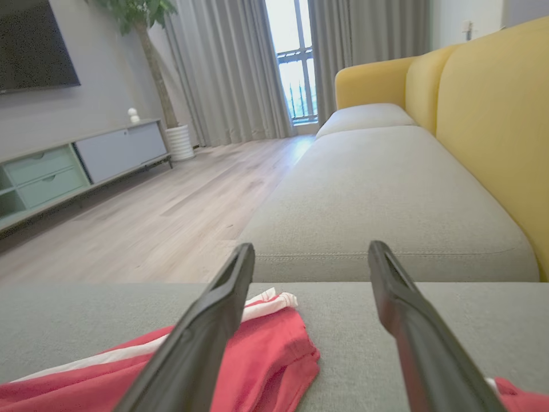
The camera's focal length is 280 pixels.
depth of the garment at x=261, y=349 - 0.25 metres
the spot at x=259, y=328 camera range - 0.28 metres
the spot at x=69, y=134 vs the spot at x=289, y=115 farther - the spot at x=289, y=115
